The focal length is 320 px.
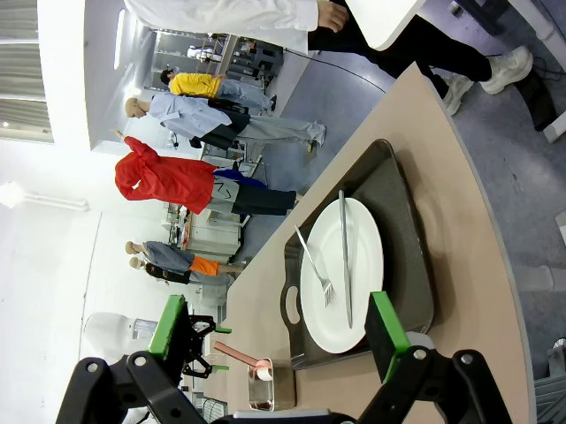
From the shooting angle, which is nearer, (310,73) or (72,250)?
(310,73)

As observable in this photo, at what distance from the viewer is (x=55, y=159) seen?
4303 millimetres

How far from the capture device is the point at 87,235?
4970 millimetres

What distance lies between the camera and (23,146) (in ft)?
12.918

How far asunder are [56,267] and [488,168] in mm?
5900

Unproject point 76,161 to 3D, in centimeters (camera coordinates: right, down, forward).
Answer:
(-340.3, -95.1, 445.0)

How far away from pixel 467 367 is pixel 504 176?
128.9 centimetres

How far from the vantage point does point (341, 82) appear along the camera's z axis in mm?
2286

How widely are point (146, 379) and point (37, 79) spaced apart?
16.623 feet

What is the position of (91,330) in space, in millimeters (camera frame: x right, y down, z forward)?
(-432, 251, 601)

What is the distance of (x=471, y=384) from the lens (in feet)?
0.245

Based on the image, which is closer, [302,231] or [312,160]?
[302,231]

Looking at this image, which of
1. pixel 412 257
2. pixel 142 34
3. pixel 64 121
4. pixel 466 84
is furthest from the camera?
pixel 142 34

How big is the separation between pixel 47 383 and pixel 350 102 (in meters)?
5.792

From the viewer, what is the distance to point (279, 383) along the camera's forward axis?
24.02 inches

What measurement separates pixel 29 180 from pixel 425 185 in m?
6.152

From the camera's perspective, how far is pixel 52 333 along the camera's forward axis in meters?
4.085

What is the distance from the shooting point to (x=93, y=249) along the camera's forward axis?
194.33 inches

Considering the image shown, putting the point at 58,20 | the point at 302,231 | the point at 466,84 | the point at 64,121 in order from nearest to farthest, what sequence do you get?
the point at 302,231
the point at 466,84
the point at 58,20
the point at 64,121

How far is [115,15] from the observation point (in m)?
3.080

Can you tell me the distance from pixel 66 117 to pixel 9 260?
274.1cm

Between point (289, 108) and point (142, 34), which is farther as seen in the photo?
point (142, 34)

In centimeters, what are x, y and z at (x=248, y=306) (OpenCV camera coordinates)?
(-11.9, 29.1, 104.1)
